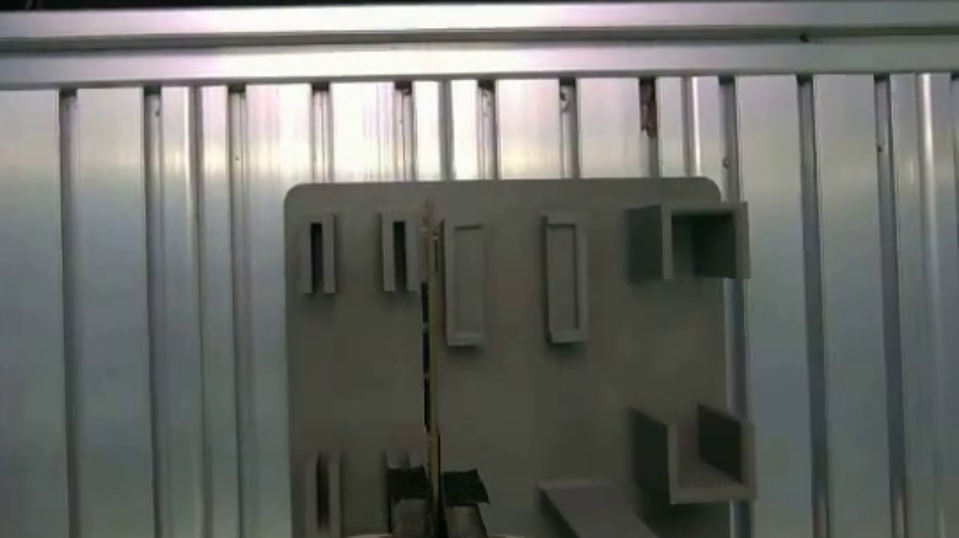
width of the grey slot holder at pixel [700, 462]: 5.0 centimetres
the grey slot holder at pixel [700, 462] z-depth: 32.3 centimetres
